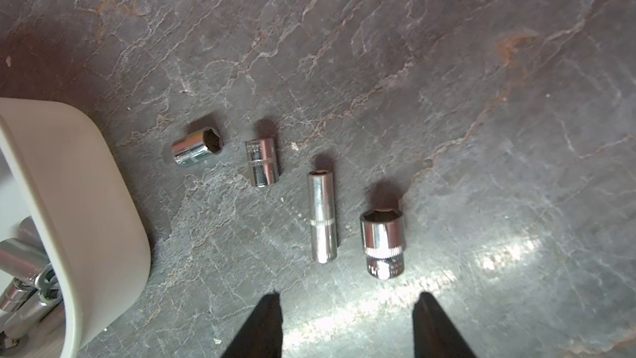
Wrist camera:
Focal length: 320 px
forward TCP travel left to the long chrome socket at 322,217	7.8 centimetres
the long chrome socket at 322,217 left/right from fingers	left by 1.3 centimetres
